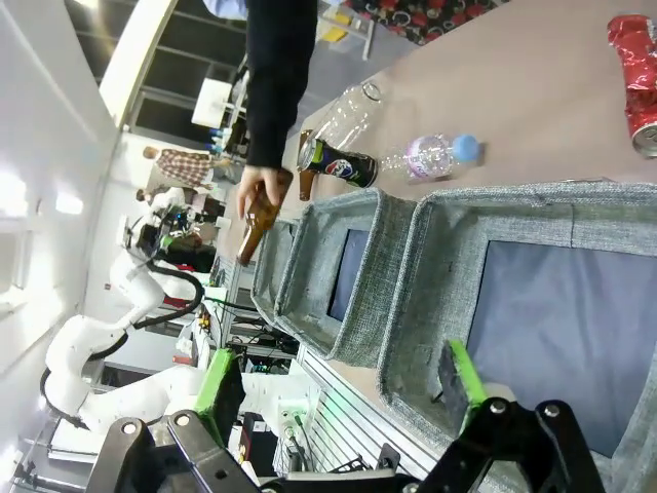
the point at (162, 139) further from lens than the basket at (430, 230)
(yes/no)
Yes.

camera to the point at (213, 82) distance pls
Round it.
15 ft.

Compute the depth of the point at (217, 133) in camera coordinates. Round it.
16 ft.

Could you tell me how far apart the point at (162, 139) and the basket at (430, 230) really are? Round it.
19 ft.

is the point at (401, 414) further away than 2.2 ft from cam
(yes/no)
No.

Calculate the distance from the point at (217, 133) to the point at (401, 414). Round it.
17 ft.

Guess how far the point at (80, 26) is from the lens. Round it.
12 ft.

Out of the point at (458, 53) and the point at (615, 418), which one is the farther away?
The point at (458, 53).

